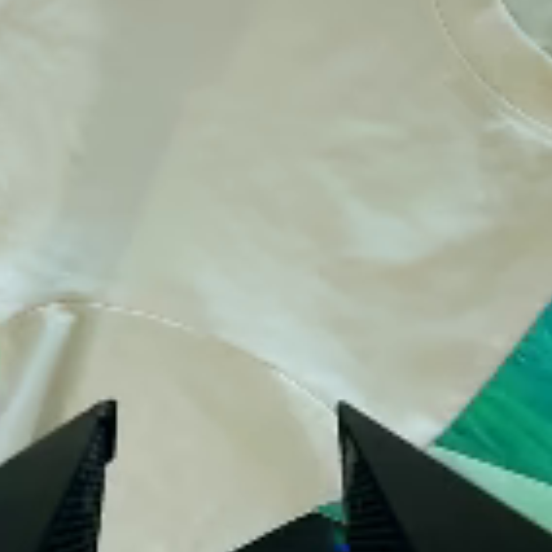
Euclidean point (301, 165)–point (359, 1) (millimeters) = 74
sensor-to-point (122, 534) distance (millimeters) = 451
range to point (75, 95) (millimeters) = 450
point (359, 1) depth estimate (millimeters) = 396
camera range to point (157, 180) (millimeters) = 436
